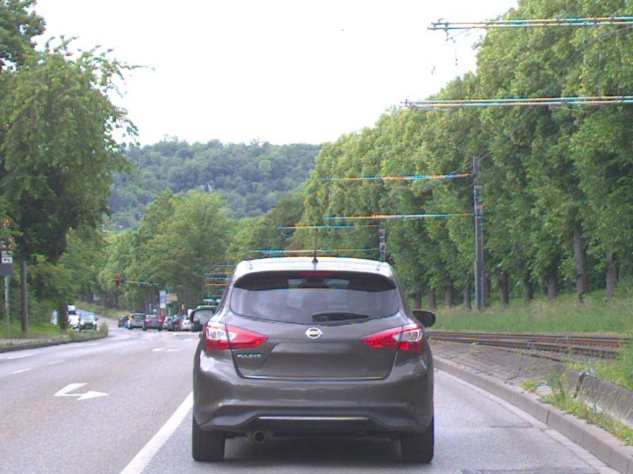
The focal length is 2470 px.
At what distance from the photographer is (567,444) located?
67.6 feet

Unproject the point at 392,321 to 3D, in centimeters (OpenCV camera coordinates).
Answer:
(53, 58, 1724)

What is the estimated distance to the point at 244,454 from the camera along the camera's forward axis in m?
17.4

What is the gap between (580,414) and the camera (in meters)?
22.7

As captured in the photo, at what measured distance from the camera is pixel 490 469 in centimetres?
1799

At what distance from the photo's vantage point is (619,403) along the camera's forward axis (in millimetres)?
20147

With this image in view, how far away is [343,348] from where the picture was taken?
17002mm

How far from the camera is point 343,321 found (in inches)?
677

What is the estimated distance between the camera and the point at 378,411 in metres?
16.9

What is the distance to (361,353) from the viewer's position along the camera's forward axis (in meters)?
17.0
